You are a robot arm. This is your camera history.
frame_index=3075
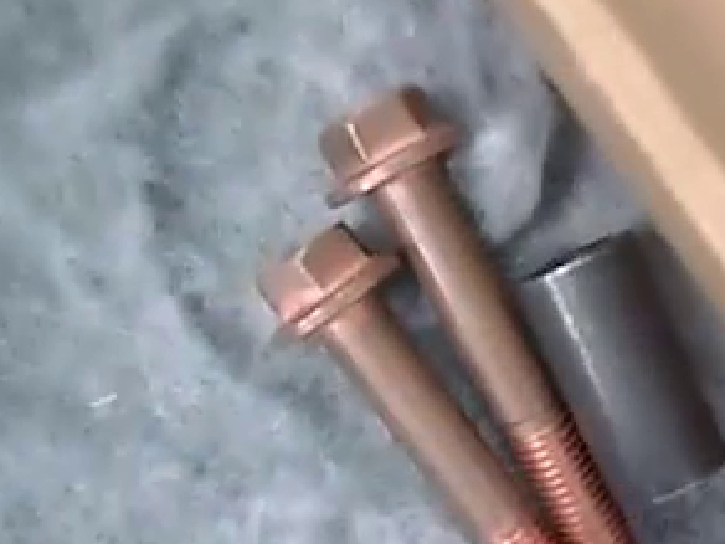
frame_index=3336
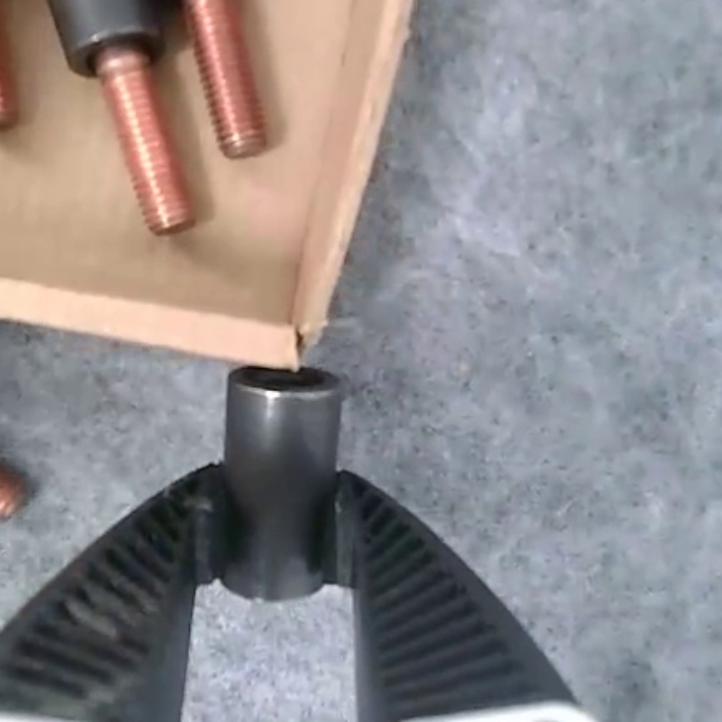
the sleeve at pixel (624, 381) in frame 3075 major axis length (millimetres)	36
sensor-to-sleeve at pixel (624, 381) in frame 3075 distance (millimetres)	152
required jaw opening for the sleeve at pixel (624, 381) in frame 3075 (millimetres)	18
